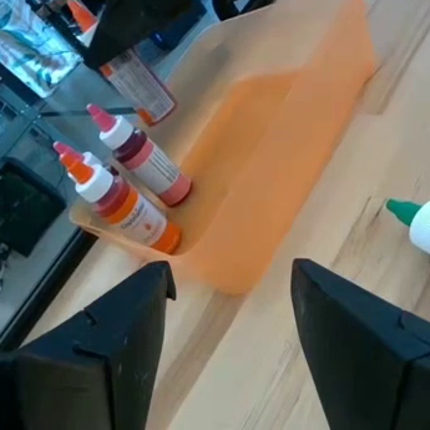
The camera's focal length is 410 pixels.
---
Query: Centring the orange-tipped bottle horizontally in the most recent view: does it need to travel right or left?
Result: right
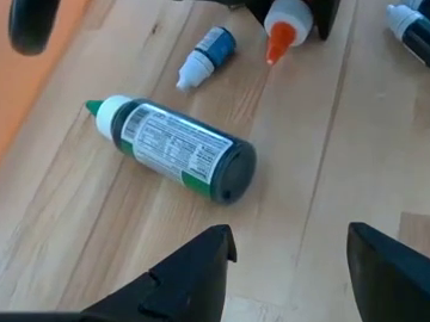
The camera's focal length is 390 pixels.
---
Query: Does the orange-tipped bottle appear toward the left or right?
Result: right
